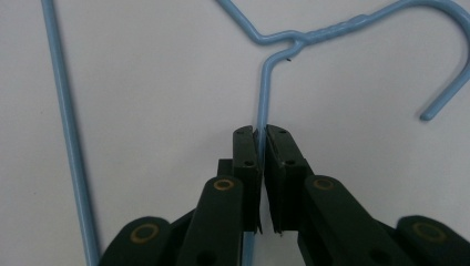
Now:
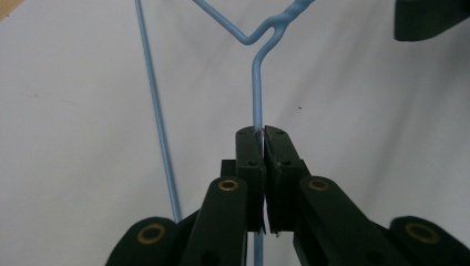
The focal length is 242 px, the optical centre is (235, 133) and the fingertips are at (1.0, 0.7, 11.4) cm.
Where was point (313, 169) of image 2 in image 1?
[315, 168]
